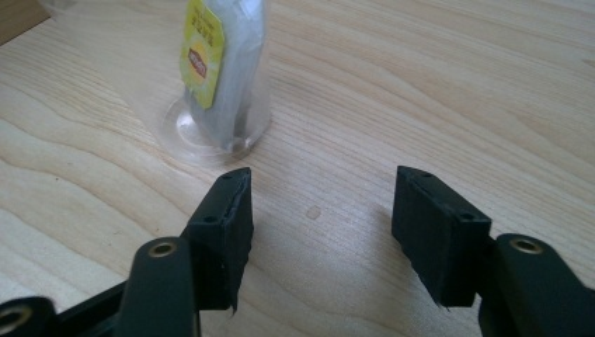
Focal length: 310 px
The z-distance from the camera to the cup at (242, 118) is 4.5 inches.
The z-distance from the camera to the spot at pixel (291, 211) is 4.4 inches.
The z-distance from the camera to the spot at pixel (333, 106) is 5.5 inches.
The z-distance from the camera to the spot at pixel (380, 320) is 3.7 inches.
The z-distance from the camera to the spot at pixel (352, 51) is 6.2 inches.
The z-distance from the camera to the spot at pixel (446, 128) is 5.2 inches.
